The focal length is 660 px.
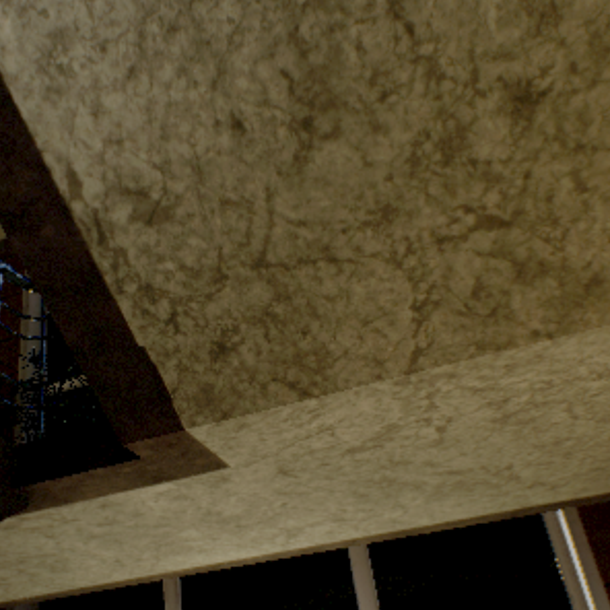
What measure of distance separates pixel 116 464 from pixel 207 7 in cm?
163

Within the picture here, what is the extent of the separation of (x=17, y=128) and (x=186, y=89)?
0.50 m

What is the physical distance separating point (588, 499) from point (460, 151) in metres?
2.82

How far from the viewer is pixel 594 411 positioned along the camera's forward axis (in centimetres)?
271

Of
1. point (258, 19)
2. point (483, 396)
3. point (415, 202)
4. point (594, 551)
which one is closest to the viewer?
point (258, 19)

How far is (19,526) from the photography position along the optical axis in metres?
2.95

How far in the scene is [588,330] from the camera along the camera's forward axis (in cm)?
212

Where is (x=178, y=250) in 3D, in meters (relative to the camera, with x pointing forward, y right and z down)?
(2.00, -0.40, -0.16)

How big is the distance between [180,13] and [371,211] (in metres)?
0.72

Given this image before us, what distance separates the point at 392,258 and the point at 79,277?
97 cm

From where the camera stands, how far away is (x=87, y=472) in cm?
250

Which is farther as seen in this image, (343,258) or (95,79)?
(343,258)

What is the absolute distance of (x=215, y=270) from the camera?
2031 mm

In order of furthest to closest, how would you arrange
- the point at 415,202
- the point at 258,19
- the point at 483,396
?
the point at 483,396 > the point at 415,202 > the point at 258,19

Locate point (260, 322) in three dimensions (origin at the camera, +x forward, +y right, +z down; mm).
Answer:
(2105, -153, 63)

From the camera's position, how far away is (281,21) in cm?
175

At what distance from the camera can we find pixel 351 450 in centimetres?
270

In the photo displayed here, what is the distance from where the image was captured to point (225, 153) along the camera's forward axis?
6.17 feet

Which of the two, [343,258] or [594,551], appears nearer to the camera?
[343,258]

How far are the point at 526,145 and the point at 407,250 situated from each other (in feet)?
1.31

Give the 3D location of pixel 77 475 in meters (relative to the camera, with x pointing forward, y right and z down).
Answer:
(2.50, -0.92, 0.69)

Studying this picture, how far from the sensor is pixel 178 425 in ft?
7.47

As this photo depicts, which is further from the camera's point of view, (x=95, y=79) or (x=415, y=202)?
(x=415, y=202)
